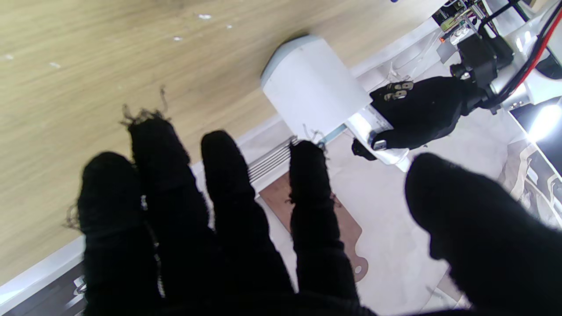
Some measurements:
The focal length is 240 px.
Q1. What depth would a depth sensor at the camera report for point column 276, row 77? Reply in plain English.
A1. It's 11.3 inches away.

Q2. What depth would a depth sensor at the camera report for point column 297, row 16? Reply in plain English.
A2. It's 9.6 inches away.

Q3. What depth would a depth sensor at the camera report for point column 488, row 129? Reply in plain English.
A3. It's 33.6 inches away.

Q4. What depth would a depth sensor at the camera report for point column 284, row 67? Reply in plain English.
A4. It's 10.9 inches away.

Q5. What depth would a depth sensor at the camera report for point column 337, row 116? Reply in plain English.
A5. It's 10.4 inches away.

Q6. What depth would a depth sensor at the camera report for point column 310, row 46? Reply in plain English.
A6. It's 10.7 inches away.

